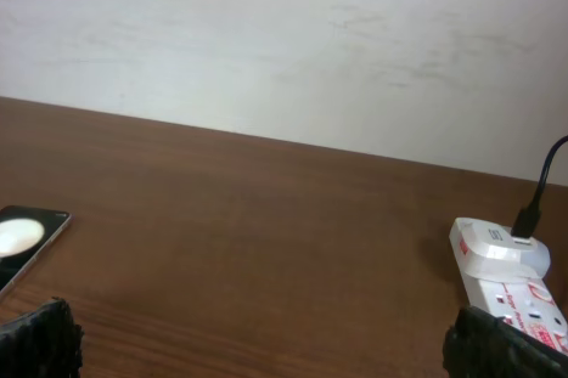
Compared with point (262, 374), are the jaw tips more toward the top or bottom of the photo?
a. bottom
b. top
b
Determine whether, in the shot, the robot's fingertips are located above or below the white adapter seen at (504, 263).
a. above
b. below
b
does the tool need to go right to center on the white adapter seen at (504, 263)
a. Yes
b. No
a
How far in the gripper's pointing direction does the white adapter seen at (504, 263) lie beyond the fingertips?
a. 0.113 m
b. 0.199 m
b
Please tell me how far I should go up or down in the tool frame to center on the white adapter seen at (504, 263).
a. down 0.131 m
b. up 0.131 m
a
